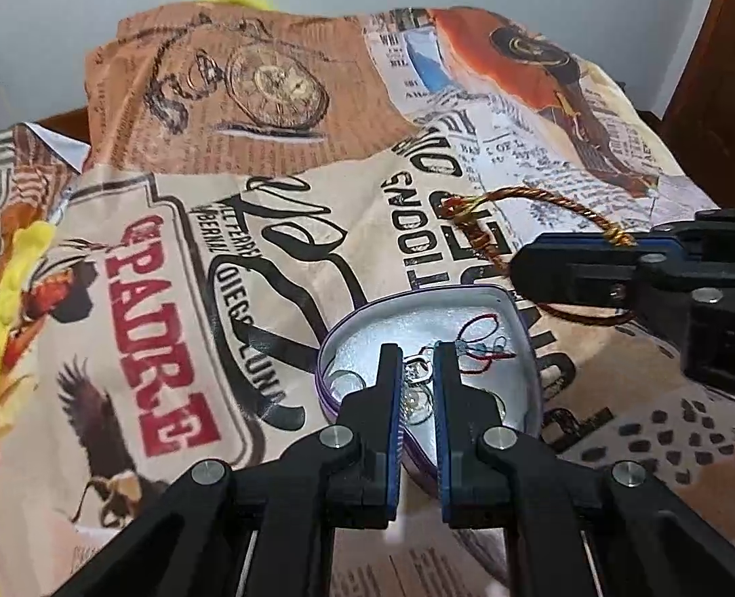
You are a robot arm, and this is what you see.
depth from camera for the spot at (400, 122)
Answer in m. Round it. Close to 0.46 meters.
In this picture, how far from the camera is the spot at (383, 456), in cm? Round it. Looks like 8 centimeters.
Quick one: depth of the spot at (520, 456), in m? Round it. Approximately 0.07 meters.
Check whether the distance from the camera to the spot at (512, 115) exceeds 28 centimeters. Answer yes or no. yes
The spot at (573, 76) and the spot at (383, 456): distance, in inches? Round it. 26 inches or so.
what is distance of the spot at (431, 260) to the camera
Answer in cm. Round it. It's 24 centimeters away.
